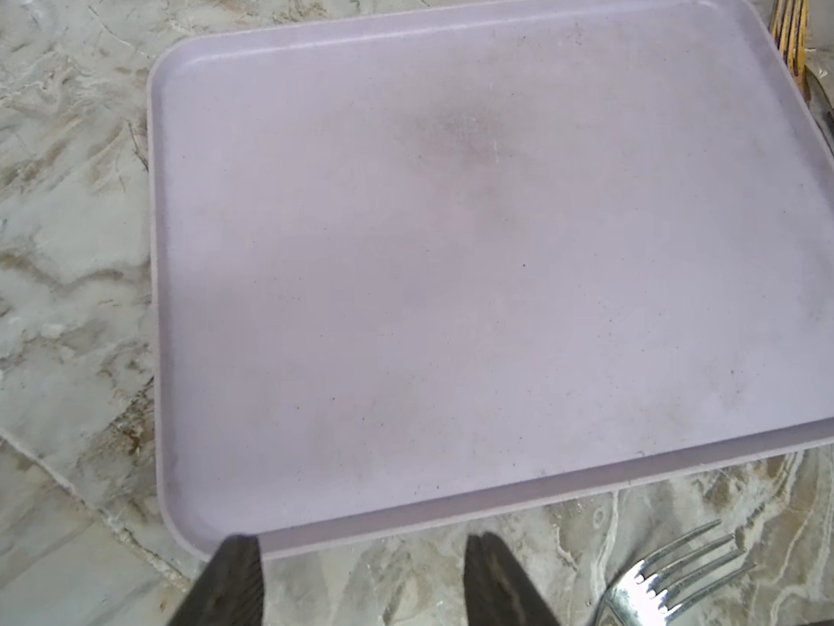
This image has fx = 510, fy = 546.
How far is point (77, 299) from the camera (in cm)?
25.9
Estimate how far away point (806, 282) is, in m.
0.276
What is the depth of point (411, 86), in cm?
30.7
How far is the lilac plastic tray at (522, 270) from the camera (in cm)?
27.7
